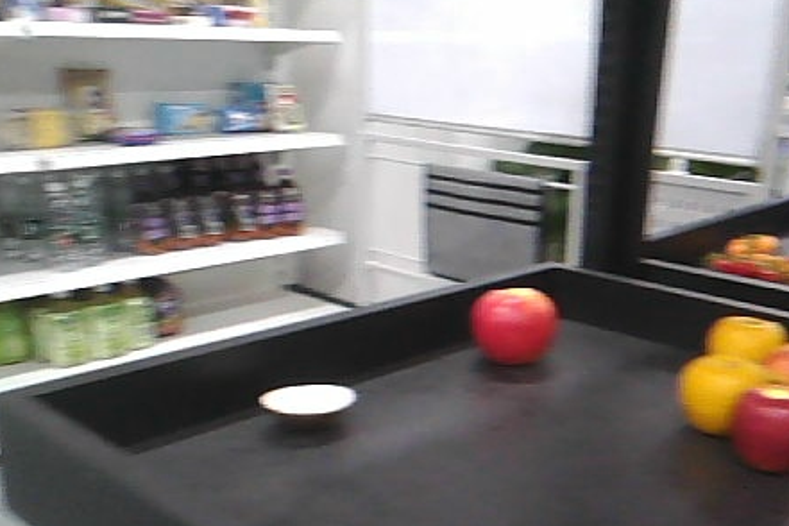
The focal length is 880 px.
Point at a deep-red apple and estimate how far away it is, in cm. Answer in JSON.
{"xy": [512, 319], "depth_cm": 97.9}
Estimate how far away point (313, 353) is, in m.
0.915
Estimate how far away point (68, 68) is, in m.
2.405
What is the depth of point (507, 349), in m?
0.993
